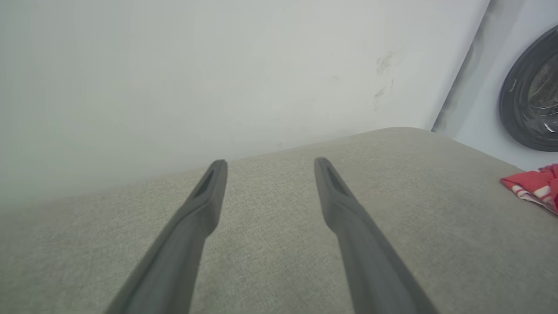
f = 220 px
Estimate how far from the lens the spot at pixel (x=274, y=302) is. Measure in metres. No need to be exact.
0.15 metres
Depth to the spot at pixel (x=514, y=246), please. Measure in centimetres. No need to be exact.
21 centimetres
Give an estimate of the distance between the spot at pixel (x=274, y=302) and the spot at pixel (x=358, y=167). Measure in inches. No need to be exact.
9 inches
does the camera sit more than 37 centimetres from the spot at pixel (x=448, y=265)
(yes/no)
No
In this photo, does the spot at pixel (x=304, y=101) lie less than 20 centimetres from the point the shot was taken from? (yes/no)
No
